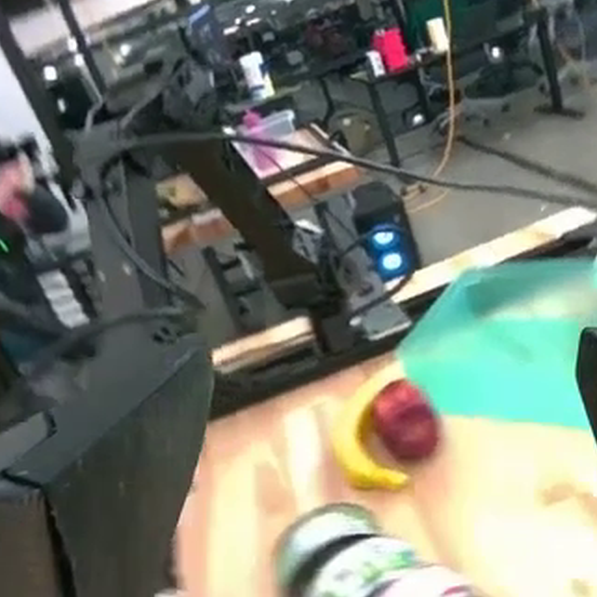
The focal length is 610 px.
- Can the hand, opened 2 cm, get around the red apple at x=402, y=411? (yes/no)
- no
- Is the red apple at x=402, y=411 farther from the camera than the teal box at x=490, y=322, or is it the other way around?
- The teal box.
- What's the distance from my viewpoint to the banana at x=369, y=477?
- The depth is 50.9 cm.
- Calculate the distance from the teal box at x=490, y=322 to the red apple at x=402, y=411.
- Roughly 21.7 cm in a straight line.
